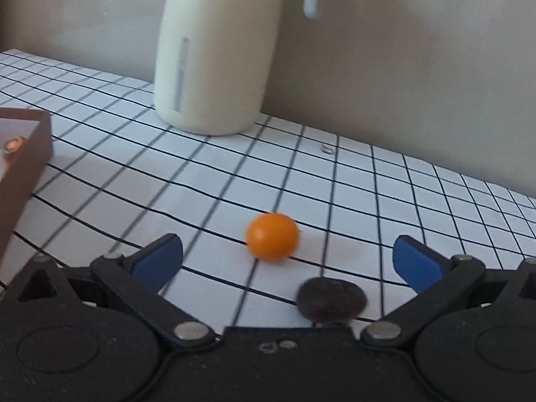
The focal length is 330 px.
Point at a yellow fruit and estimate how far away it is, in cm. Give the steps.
Pixel: (273, 233)
Edge pixels: (246, 237), (298, 237)
Apparent size = 298 − 246 = 52 px
Real size ≈ 3.6 cm
Distance = focal length × real size ÷ apparent size = 330 × 3.6 ÷ 52 = 22.8 cm
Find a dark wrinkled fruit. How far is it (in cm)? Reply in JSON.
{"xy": [324, 300], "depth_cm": 17.7}
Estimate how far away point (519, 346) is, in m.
0.044
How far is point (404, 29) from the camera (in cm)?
38.4
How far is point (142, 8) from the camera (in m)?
0.427
